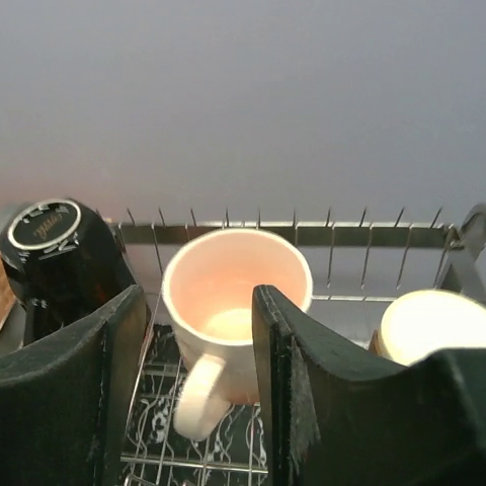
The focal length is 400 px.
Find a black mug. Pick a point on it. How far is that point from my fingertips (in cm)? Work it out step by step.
Where the fingertips would meet: pixel (198, 291), depth ≈ 14.9 cm
Black mug: pixel (65, 265), depth ≈ 24.3 cm
Forward = object depth - fingertip depth = 24.3 - 14.9 = 9.4 cm
Right of the fingertips ≈ -8.7 cm
Down from the fingertips ≈ -0.5 cm
Straight-line distance = √(forward² + right² + down²) = √(9.4² + (-8.7)² + (-0.5)²) = 12.8 cm
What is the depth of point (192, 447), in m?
0.574
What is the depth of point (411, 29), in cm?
36.8
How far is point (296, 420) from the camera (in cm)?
7.9
